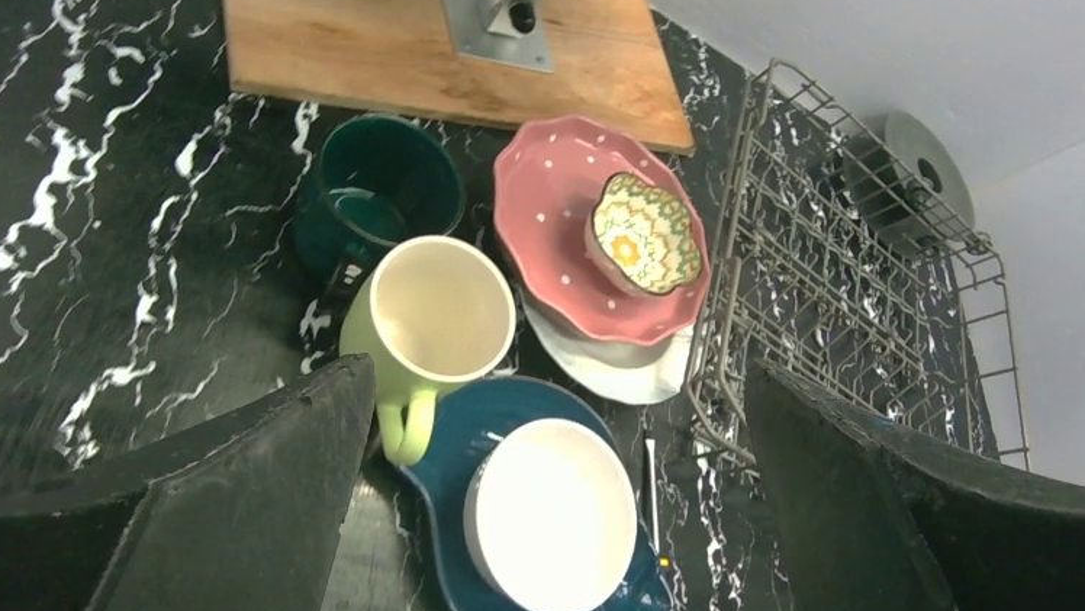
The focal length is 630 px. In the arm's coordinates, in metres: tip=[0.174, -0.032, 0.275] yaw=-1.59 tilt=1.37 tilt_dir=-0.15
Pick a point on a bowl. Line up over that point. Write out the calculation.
Bowl: at (550, 517)
Spot straight below the gripper: (301, 503)
Offset right in the picture ≈ 0.126 m
Offset up in the picture ≈ -0.006 m
Picture right, in the arm's axes = (cos(yaw), sin(yaw)) = (cos(-1.59), sin(-1.59)) = (-0.019, -1.000)
Picture up, in the arm's axes = (-sin(yaw), cos(yaw)) = (1.000, -0.019)
Move = offset right * picture right + offset up * picture up = 0.126 * (-0.019, -1.000) + (-0.006) * (1.000, -0.019) = (-0.008, -0.126) m
Goal = tip + move = (0.174, -0.032) + (-0.008, -0.126) = (0.166, -0.158) m
Distance to move = sqrt((-0.008)^2 + (-0.126)^2) = 0.126 m
Lined up already (within 0.02 m)? 0.126 >= 0.02, so no
